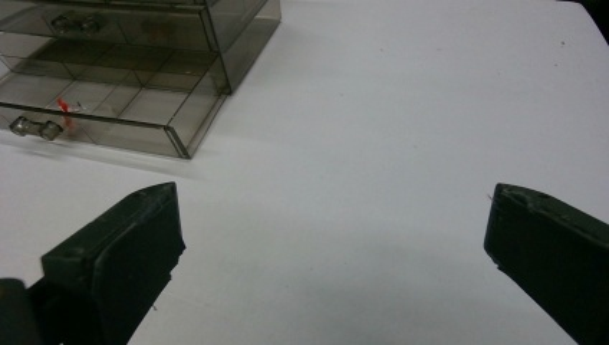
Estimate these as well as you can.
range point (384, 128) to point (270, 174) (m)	0.09
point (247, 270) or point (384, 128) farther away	point (384, 128)
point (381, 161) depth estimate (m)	0.20
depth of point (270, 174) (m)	0.20
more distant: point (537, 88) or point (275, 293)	point (537, 88)
